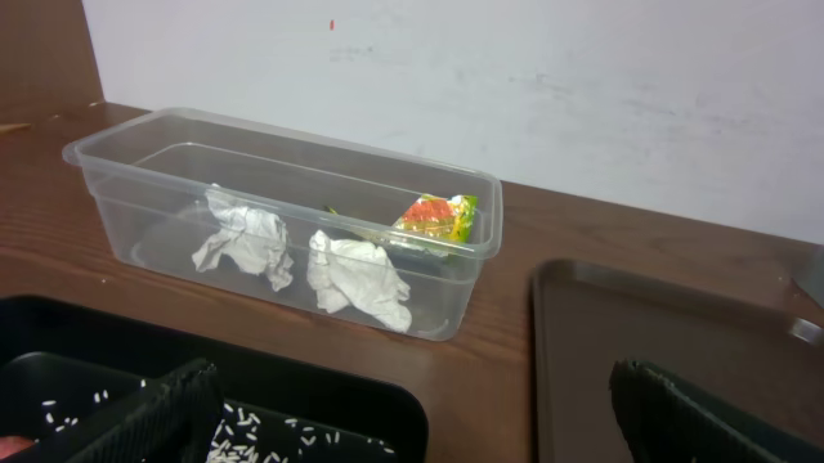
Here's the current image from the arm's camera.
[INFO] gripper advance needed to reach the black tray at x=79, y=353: 12.7 centimetres
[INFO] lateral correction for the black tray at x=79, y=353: left
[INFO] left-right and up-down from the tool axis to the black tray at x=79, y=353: 20.9 centimetres to the left and 10.9 centimetres down
